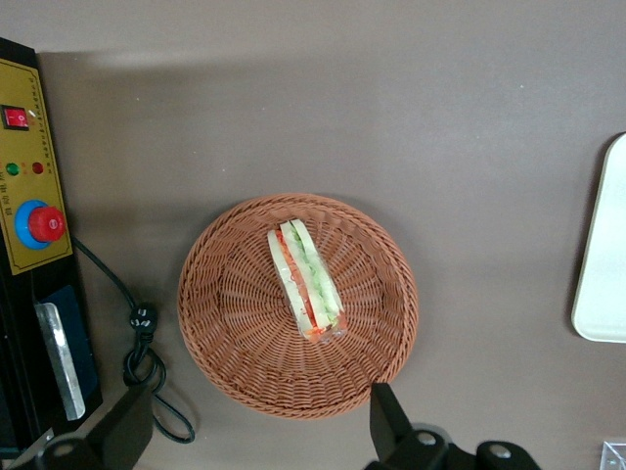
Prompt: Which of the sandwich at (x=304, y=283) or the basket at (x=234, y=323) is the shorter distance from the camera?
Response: The sandwich

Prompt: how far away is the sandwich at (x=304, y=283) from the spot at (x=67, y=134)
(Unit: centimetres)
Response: 36.4 centimetres

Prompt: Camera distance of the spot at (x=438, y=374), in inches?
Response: 20.5 inches

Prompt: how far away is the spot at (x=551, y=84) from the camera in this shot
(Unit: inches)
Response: 17.2 inches

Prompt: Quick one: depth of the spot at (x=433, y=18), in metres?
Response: 0.430 metres

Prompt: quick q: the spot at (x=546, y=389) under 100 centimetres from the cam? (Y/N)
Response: Y

